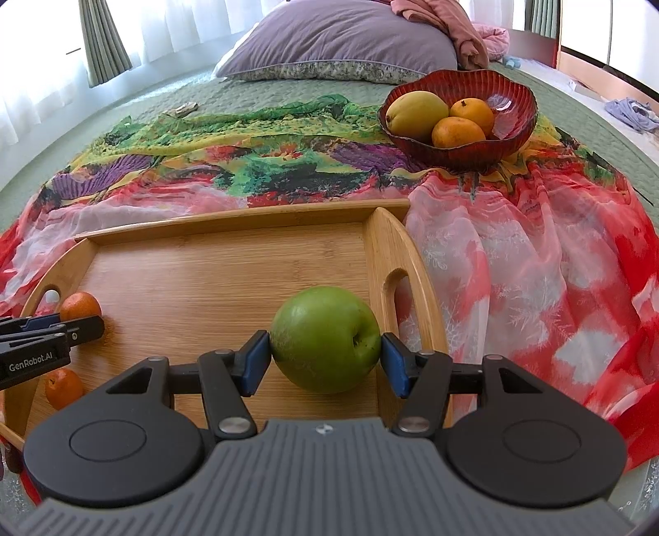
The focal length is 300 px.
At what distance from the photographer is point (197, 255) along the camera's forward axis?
25.8cm

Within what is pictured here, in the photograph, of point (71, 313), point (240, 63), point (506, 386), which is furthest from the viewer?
point (240, 63)

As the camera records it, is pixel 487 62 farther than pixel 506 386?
Yes

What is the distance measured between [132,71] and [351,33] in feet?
4.542

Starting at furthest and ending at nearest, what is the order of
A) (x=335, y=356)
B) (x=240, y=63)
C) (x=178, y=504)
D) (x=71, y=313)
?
1. (x=240, y=63)
2. (x=71, y=313)
3. (x=335, y=356)
4. (x=178, y=504)

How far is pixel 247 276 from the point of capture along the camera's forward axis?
0.236 metres

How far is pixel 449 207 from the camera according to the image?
0.264 m

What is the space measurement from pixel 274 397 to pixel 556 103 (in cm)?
82.4

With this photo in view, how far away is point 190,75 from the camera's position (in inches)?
44.90

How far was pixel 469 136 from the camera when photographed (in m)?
0.306

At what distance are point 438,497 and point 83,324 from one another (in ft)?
0.837

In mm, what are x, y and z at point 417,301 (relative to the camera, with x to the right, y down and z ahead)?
(53, 22, 173)

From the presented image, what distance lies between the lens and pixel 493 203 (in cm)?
26.4

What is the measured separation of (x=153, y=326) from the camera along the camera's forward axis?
210 mm

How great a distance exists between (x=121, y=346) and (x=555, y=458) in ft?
0.859

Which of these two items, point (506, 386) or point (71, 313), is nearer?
point (506, 386)

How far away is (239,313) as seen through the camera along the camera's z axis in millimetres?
212

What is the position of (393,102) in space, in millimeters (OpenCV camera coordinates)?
(96, -227, 386)

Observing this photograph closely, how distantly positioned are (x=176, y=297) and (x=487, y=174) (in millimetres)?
341

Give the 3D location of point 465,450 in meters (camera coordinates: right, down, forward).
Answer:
(0.027, 0.036, 0.046)

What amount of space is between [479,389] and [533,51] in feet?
5.712

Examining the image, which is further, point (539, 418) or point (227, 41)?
point (227, 41)

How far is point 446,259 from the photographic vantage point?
0.227m
